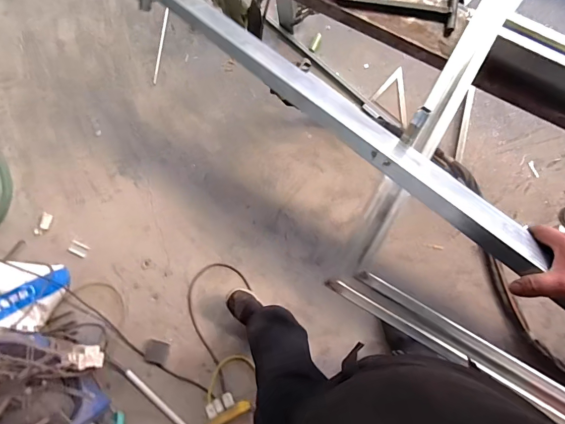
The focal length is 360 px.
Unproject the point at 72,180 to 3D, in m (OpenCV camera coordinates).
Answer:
(-0.852, -0.133, 1.525)

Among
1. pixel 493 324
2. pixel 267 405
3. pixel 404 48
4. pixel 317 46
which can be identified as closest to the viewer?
pixel 267 405

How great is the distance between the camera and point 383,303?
64.8 cm

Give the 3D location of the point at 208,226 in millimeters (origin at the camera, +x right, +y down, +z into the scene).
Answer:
(-283, 50, 1448)

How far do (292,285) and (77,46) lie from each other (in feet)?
4.508

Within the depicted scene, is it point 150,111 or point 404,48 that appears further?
point 150,111

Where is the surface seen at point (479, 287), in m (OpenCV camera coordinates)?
(0.723, 0.271, 1.324)

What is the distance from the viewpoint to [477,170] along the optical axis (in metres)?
1.391

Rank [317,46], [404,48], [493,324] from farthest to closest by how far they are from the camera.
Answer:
[317,46]
[493,324]
[404,48]

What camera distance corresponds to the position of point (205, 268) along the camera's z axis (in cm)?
144.0

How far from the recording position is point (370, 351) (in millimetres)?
1261

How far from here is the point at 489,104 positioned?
1.418 m

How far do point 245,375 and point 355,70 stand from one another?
1305mm

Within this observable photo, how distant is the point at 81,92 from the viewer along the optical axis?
5.132 ft

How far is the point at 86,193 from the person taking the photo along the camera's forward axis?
4.970 feet

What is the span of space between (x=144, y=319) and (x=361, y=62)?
4.446 ft

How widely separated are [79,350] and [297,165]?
3.238 ft

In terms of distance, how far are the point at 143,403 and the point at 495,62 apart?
59.14 inches

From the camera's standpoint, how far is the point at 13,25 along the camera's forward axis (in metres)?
1.631

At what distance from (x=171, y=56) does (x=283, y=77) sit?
1.157 metres

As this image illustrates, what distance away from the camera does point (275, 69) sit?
23.52 inches

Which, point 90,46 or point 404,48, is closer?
point 404,48

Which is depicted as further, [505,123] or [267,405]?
[505,123]
